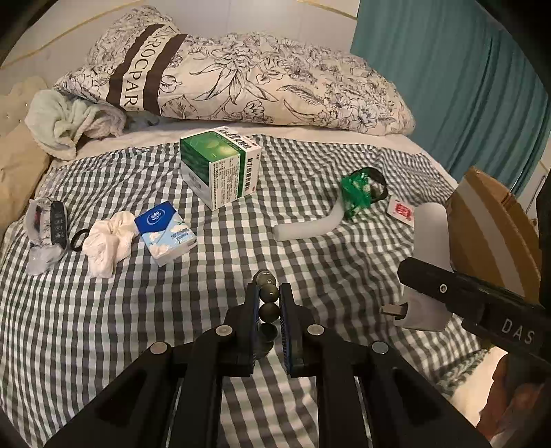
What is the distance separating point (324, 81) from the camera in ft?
1.53

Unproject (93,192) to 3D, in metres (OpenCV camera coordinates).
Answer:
(-0.300, -0.074, 0.270)

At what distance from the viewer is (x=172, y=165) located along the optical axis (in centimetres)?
32.9

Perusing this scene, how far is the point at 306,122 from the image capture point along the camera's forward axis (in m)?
0.48

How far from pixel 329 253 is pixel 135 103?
0.48m

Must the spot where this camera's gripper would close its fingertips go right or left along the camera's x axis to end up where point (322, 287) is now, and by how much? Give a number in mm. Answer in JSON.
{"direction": "right", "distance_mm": 60}

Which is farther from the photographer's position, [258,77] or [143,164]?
[258,77]

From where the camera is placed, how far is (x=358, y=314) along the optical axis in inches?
7.81

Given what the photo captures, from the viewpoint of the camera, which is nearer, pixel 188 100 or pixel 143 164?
pixel 143 164

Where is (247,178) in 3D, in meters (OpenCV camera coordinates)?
(-0.028, -0.077, 0.278)

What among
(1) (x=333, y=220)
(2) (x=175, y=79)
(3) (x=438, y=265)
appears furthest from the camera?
(2) (x=175, y=79)

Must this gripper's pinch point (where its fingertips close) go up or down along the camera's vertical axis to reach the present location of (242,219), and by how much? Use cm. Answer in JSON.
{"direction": "up", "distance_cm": 5.5}

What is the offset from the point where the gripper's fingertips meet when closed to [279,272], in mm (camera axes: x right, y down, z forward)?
(13, 5, 99)

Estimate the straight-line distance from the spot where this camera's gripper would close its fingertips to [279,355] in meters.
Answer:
0.08

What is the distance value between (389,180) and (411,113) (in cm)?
58.1

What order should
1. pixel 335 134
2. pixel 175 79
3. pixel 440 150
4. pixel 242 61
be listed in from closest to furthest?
pixel 175 79 → pixel 242 61 → pixel 335 134 → pixel 440 150

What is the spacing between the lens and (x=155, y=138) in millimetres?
420

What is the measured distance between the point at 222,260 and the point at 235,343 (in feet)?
0.52

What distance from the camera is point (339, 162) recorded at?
403mm

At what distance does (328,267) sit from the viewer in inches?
9.49

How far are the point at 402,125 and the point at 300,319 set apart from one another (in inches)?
33.40

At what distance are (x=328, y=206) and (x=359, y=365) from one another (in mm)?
278

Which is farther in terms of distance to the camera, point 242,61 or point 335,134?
point 335,134

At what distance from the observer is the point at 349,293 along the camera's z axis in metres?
0.21

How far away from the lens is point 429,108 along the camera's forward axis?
1189mm

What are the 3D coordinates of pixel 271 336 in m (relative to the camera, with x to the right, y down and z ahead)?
(0.002, 0.058, 0.113)
